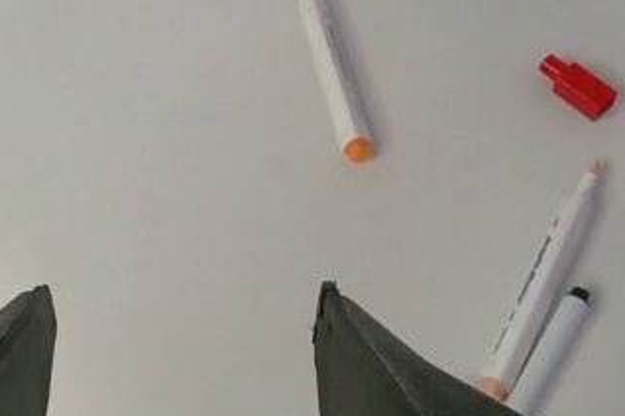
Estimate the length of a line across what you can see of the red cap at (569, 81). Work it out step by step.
Actual span ≈ 3.3 cm
Edges: (543, 64), (609, 108)
Span in pixels = √((609 − 543)² + (108 − 64)²) = 79 px
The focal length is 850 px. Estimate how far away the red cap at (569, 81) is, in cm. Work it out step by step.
Depth = focal length × actual span / span in pixels = 850 × 3.3 / 79 = 35.5 cm
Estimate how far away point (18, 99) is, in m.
0.454
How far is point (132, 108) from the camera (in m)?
0.433
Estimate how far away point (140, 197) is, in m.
0.412
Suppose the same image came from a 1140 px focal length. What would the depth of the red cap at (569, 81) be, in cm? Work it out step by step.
Depth = focal length × actual span / span in pixels = 1140 × 3.3 / 79 = 47.6 cm
